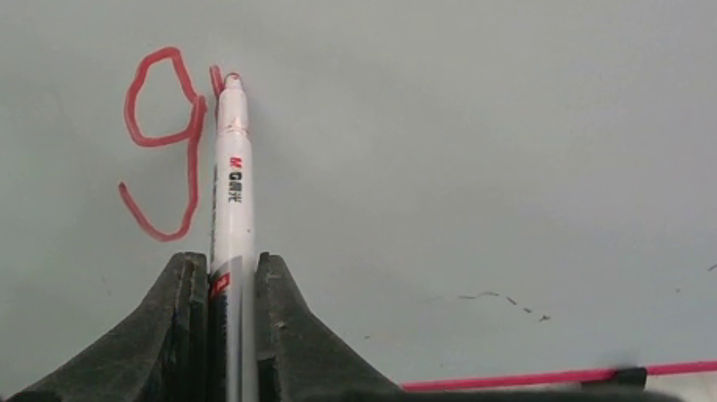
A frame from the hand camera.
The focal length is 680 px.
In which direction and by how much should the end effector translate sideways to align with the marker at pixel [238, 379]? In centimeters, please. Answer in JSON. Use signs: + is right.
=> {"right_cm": 0.3}
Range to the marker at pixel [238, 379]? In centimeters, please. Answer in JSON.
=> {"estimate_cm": 8.2}
